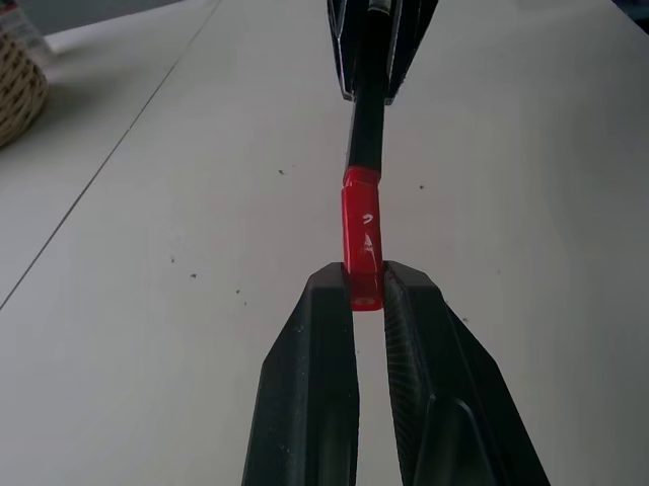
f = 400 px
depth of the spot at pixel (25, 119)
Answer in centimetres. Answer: Roughly 37.9 centimetres.
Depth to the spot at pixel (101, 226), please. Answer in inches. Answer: Maybe 10.0 inches.
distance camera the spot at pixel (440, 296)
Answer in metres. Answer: The camera is 0.076 metres from the spot at pixel (440, 296).
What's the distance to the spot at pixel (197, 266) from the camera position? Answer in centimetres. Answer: Maybe 20.8 centimetres.
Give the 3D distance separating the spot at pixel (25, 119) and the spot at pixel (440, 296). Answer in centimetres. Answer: approx 45.1 centimetres
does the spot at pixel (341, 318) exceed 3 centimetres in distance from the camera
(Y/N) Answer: Y
